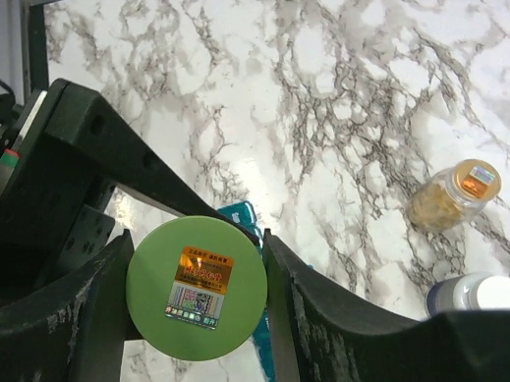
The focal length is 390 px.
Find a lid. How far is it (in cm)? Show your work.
Pixel: (478, 179)
Endpoints: (454, 180), (500, 180)
Apparent size = 500 - 454 = 46 px
Physical size ~ 3.7 cm
Depth = focal length * physical size / apparent size = 390 * 3.7 / 46 = 31.4 cm
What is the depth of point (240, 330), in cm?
12.9
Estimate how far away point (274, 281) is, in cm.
12.1
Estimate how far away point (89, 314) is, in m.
0.091
